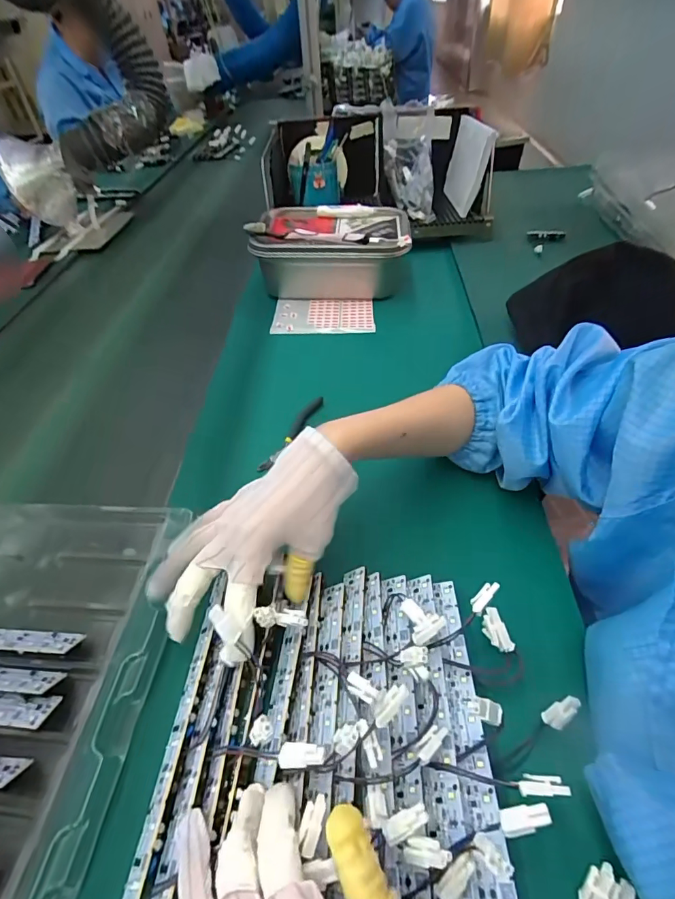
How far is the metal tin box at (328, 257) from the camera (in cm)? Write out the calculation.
Endpoints: (248, 249), (410, 249)
Actual size ~ 25.8 cm
Size in the image = 410 - 248 = 162 px
Focal length ~ 440 px
Distance from the camera = focal length * actual size / size in the image = 440 * 25.8 / 162 = 70.1 cm
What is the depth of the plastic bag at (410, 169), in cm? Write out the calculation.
Endpoints: (412, 106), (412, 221)
Actual size ~ 21.1 cm
Size in the image = 221 - 106 = 115 px
Distance from the camera = focal length * actual size / size in the image = 440 * 21.1 / 115 = 80.7 cm
